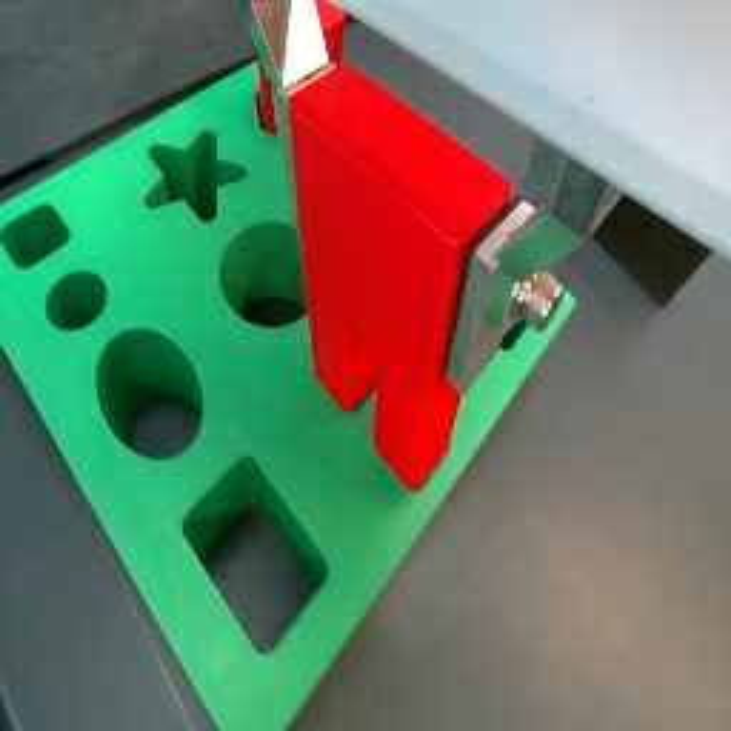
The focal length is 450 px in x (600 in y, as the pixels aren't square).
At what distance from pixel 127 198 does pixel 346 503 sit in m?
0.17

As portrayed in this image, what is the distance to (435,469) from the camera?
19.3 cm

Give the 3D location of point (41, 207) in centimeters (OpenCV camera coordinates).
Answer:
(-16.2, -6.2, 22.8)

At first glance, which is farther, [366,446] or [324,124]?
[366,446]

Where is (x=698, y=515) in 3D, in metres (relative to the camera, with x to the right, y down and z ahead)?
(0.202, 0.065, 0.262)

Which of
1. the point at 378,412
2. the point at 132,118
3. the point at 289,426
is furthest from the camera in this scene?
the point at 132,118

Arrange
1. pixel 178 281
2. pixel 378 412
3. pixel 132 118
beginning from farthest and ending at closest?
pixel 132 118
pixel 178 281
pixel 378 412

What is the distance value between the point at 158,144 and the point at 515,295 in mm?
230

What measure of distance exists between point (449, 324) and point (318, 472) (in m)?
0.09

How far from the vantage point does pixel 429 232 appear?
105mm

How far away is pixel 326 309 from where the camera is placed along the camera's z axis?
0.16 meters

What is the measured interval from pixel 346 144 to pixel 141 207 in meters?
0.16

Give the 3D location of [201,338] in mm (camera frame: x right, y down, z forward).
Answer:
(-72, -11, 208)

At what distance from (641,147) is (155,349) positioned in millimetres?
208

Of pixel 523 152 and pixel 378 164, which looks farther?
pixel 523 152

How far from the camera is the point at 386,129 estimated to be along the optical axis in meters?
0.12

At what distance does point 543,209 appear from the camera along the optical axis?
3.58 inches

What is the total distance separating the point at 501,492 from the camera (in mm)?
251

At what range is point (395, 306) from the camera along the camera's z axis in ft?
0.42

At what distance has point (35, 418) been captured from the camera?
9.19 inches

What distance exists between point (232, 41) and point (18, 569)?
1.029 ft

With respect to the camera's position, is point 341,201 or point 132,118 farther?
point 132,118

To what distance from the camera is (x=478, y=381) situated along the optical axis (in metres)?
0.22
